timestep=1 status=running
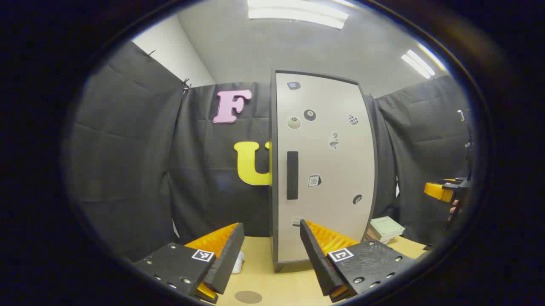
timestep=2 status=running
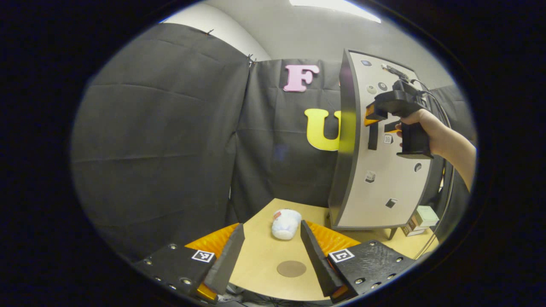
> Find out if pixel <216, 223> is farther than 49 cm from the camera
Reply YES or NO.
YES
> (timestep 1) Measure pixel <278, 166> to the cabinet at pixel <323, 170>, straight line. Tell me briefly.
Close to 15.1 cm.
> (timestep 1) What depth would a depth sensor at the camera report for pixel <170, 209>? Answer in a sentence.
The depth is 71.8 cm.
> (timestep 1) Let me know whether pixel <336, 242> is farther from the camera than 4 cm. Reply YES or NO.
YES
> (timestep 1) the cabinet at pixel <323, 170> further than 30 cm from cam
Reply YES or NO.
YES
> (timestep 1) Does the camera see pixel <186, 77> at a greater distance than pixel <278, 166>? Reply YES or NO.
YES
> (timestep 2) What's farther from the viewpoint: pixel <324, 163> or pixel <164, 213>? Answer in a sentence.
I think pixel <324, 163>.
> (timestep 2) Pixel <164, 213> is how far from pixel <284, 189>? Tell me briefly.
roughly 88.7 cm
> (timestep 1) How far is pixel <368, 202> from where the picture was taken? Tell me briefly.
Roughly 41.5 cm.
